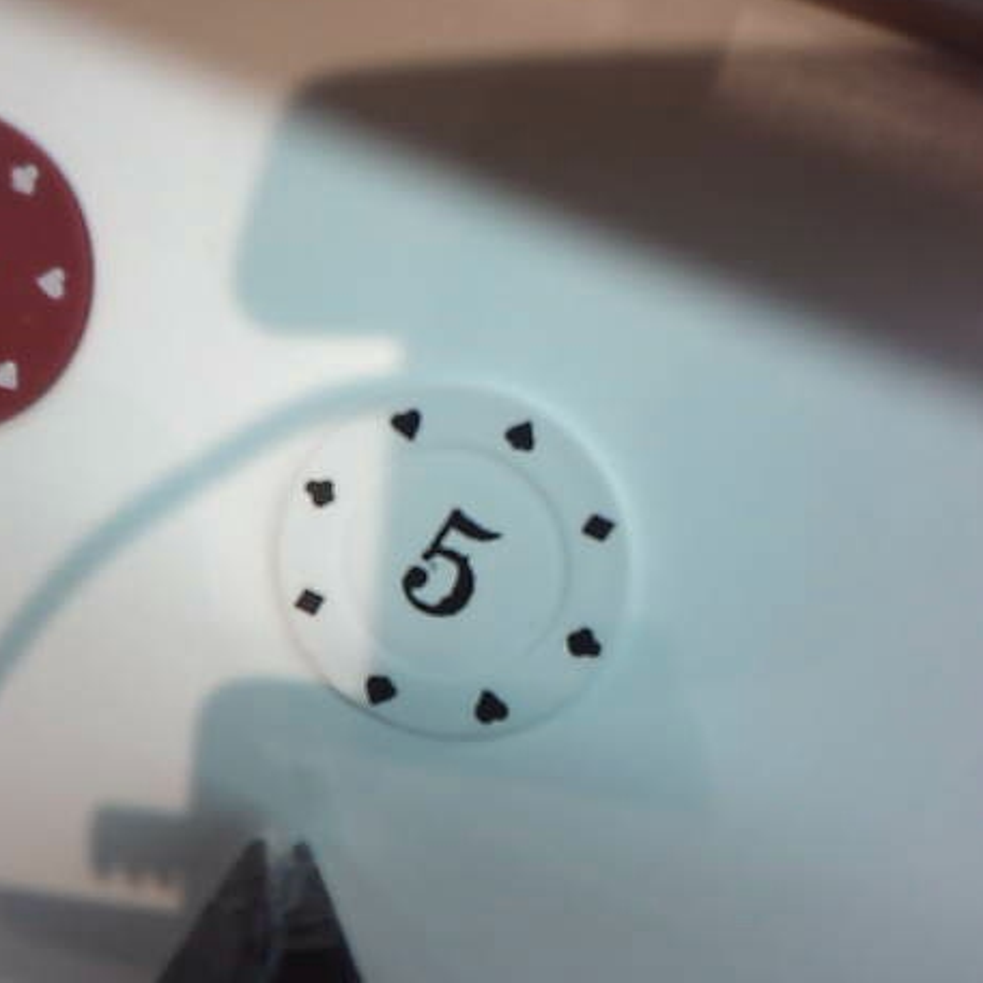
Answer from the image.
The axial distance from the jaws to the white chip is 0.023m.
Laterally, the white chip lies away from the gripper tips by 0.018m to the right.
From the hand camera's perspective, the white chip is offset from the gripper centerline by 0.015m up.
